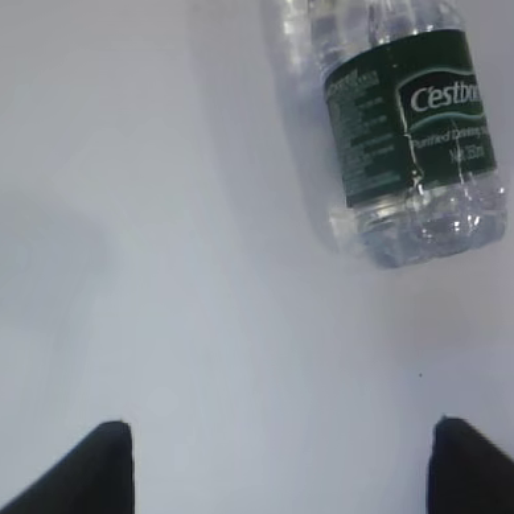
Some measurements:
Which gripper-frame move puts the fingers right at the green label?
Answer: right: 48mm / up: 49mm / forward: 148mm
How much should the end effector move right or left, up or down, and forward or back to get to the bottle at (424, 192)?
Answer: right: 55mm / up: 21mm / forward: 141mm
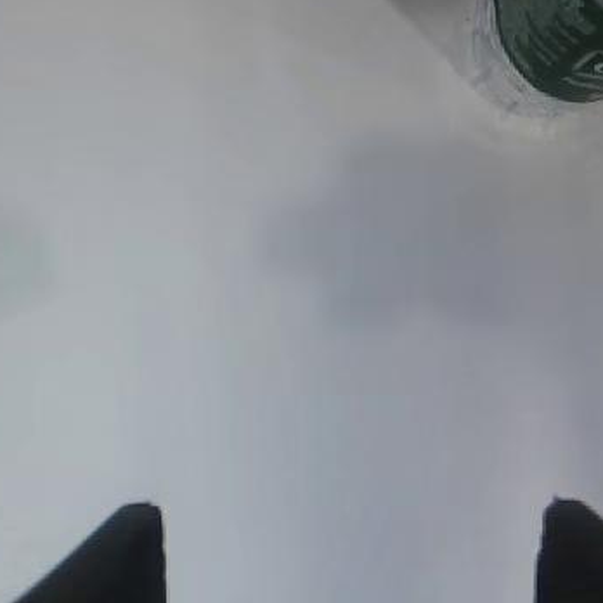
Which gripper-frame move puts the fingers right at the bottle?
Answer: right: 68mm / up: 70mm / forward: 165mm
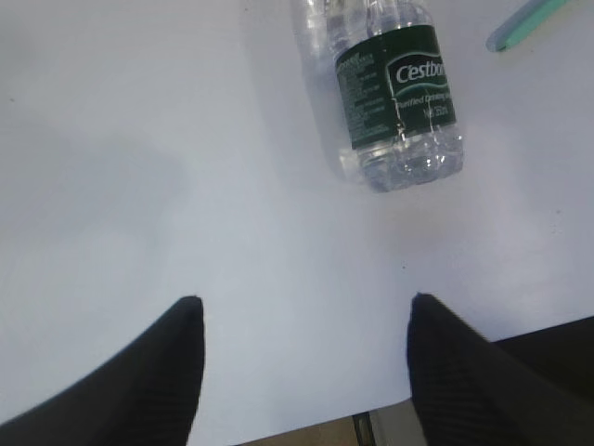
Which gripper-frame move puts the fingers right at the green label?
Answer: right: 47mm / up: 48mm / forward: 149mm
